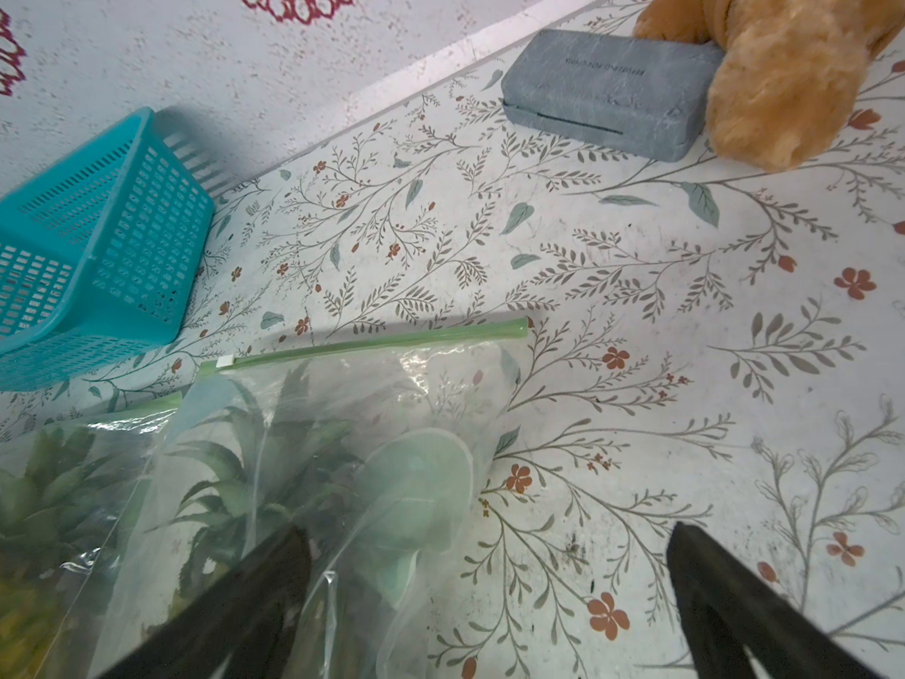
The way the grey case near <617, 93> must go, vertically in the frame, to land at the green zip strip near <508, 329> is down.
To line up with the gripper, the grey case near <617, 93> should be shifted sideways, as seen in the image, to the left.
